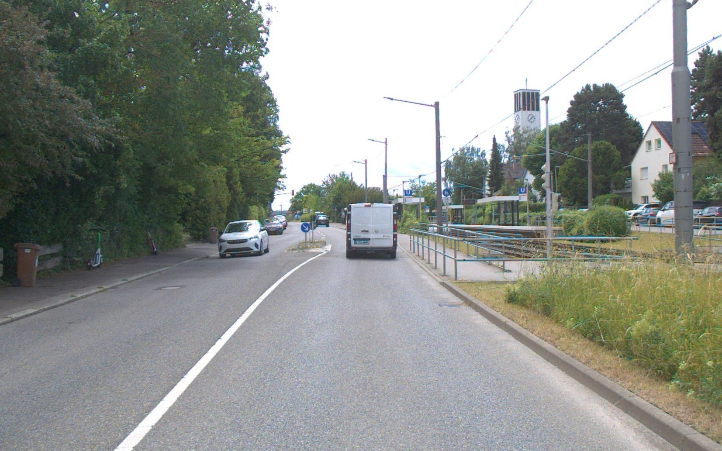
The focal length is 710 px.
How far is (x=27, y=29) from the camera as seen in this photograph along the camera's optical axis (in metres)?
12.5

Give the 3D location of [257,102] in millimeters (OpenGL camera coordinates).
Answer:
(-7030, 7944, -47866)

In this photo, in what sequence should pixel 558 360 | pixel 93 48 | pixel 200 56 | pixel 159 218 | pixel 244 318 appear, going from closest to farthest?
pixel 558 360 → pixel 244 318 → pixel 93 48 → pixel 200 56 → pixel 159 218

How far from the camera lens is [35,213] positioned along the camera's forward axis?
683 inches

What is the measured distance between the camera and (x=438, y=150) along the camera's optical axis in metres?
48.0

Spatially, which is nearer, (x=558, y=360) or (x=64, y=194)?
(x=558, y=360)

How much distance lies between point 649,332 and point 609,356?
0.83m

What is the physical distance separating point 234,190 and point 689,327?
54.9 meters

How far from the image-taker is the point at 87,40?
58.7 feet

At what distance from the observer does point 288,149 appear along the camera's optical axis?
6883 cm

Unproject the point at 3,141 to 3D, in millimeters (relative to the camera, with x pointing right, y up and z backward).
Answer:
(-7425, 1662, -14654)

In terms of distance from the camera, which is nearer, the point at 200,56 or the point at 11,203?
the point at 11,203

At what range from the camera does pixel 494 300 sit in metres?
11.9

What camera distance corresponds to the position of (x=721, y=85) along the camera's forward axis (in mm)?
66241

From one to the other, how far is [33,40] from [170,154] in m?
14.2

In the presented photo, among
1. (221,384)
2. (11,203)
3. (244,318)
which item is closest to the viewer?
(221,384)

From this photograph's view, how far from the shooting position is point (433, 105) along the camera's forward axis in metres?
48.1

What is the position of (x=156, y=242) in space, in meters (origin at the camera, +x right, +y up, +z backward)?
(-8.96, -0.68, -30.95)

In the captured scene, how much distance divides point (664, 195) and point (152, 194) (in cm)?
4588

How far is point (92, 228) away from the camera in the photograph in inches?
866

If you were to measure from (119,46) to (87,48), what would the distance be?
1.29 meters

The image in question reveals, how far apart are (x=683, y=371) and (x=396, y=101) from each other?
42889 mm

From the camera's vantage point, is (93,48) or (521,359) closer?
(521,359)
